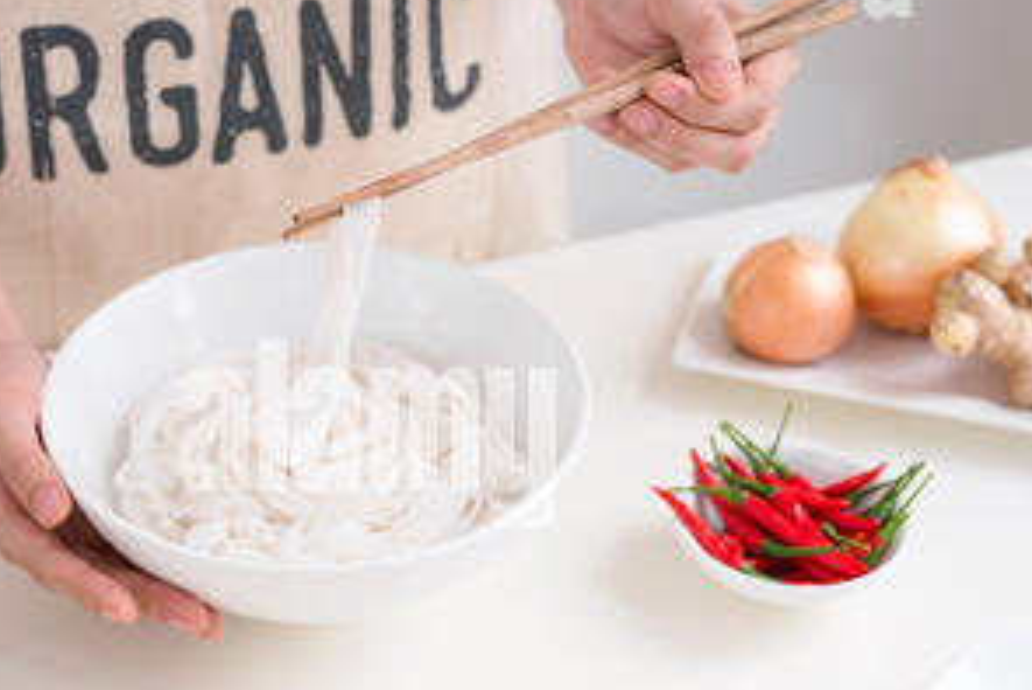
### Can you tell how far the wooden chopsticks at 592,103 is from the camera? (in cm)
82.9 centimetres

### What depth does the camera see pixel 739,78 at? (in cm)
84.7 centimetres

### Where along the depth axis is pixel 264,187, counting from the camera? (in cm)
100.6 centimetres

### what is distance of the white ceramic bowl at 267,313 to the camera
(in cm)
91.2 centimetres

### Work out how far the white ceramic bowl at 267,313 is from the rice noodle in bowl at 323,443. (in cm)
9.3 centimetres

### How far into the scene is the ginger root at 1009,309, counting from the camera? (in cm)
91.7 centimetres

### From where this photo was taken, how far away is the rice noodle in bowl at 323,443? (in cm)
84.1 centimetres

